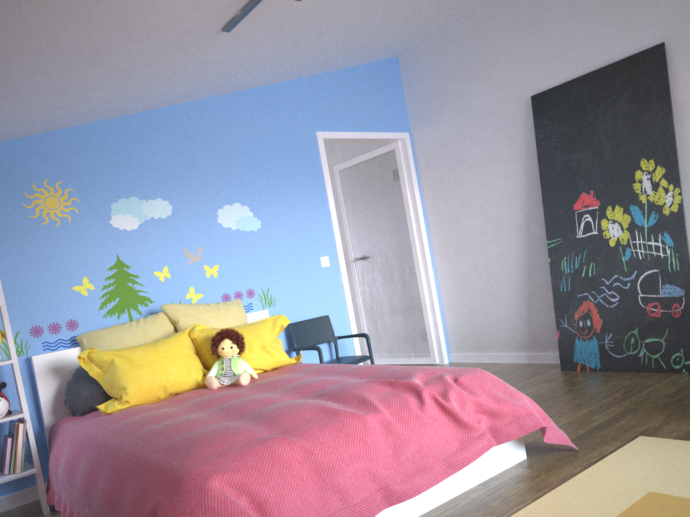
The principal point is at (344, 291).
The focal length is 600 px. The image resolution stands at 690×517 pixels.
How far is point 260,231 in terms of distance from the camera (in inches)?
173

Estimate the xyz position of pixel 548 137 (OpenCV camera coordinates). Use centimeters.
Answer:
(146, -111, 429)

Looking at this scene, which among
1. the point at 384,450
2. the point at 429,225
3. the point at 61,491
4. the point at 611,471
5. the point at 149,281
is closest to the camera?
the point at 384,450

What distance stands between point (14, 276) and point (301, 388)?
189 centimetres

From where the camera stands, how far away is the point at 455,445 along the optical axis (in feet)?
7.53

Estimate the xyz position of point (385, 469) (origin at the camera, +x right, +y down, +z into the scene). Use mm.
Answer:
(144, 630, 2108)

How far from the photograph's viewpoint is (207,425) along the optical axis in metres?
2.36

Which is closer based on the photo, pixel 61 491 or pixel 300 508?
pixel 300 508

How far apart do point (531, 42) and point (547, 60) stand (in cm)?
20

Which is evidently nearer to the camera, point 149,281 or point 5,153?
point 5,153

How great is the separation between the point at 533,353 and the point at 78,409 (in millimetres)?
3320

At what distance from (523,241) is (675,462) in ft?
8.45

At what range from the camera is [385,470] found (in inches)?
82.9

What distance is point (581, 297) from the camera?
4.16 m

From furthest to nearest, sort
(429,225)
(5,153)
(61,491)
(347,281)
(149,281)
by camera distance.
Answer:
(429,225) > (347,281) > (149,281) > (5,153) > (61,491)

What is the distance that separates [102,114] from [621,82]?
3.29m

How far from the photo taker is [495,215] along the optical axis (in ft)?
15.9

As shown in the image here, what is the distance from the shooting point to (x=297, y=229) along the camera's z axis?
181 inches

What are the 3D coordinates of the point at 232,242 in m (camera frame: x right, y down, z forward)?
(-0.80, -0.35, 4.25)

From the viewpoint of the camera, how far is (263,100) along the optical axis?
4.52 metres

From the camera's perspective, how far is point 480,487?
243cm

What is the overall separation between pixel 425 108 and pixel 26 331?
3625mm

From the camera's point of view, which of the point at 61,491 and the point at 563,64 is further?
the point at 563,64
